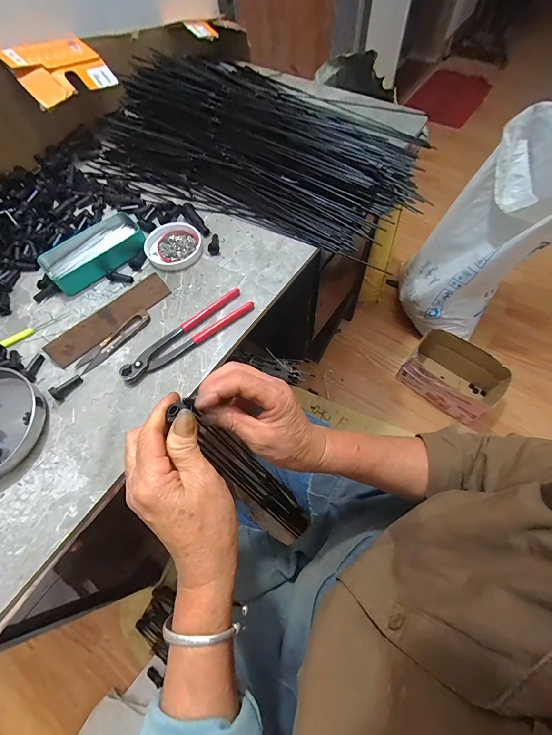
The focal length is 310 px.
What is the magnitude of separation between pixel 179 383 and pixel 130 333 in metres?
0.111

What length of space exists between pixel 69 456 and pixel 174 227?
382mm

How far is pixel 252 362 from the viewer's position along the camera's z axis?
123.6cm

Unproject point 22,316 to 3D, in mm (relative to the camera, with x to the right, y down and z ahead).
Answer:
(-387, -77, 480)

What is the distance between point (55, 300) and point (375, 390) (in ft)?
3.481

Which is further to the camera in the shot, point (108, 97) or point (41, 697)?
point (41, 697)

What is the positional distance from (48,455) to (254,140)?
1.901ft

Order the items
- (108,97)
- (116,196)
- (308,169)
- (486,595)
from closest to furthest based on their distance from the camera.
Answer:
1. (486,595)
2. (308,169)
3. (116,196)
4. (108,97)

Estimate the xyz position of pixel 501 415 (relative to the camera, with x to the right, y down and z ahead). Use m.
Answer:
(0.878, 0.186, 1.226)

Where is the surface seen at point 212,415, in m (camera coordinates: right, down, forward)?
(-0.055, 0.042, 0.275)

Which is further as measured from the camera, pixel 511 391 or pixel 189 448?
pixel 511 391

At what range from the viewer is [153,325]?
456 millimetres

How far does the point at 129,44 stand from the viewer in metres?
0.692

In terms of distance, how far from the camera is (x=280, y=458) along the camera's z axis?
281 millimetres

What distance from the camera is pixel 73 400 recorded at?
16.12 inches

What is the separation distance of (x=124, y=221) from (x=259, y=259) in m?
0.239

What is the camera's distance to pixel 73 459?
375 millimetres

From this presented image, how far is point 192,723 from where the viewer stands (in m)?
0.194

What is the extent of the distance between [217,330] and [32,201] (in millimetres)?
466

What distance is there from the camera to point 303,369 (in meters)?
1.280

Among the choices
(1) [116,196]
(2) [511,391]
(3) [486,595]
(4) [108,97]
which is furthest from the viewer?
(2) [511,391]

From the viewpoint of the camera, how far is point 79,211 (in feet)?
1.868

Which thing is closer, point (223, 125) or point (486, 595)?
point (486, 595)
